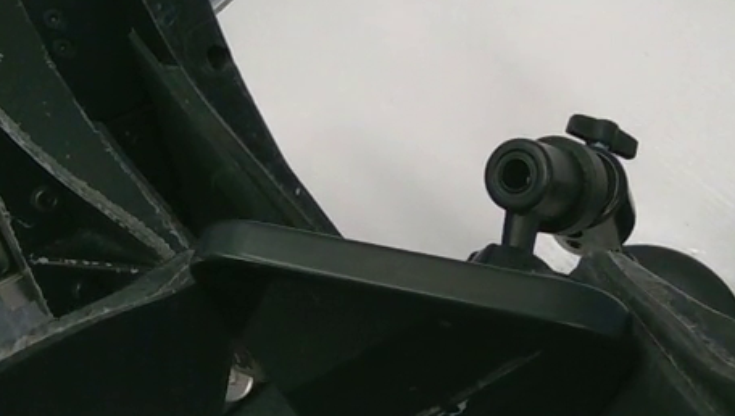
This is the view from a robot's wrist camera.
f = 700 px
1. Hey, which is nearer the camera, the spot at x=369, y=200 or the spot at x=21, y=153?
spot at x=21, y=153
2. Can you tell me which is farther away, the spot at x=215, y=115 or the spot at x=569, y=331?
spot at x=215, y=115
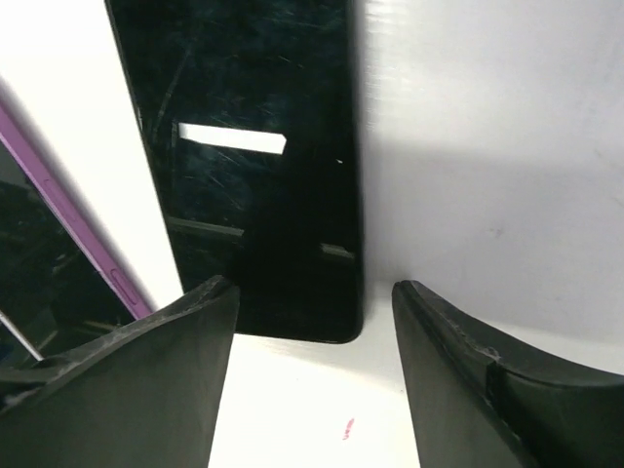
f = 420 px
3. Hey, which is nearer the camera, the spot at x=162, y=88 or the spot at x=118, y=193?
spot at x=162, y=88
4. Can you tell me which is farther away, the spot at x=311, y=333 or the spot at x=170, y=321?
spot at x=311, y=333
